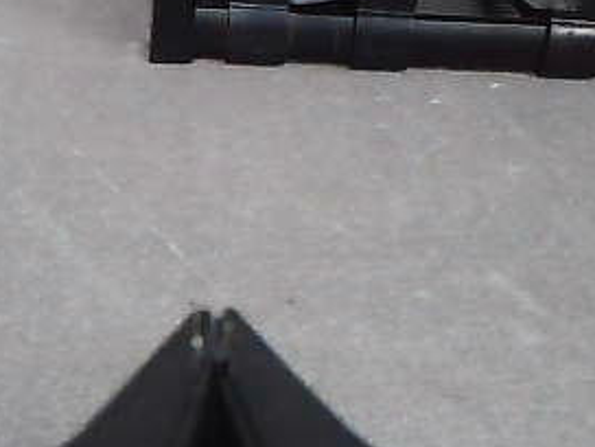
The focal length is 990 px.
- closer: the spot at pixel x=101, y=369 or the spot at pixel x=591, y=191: the spot at pixel x=101, y=369
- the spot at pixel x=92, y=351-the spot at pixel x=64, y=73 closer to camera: the spot at pixel x=92, y=351
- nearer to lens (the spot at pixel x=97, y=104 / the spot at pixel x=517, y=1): the spot at pixel x=97, y=104
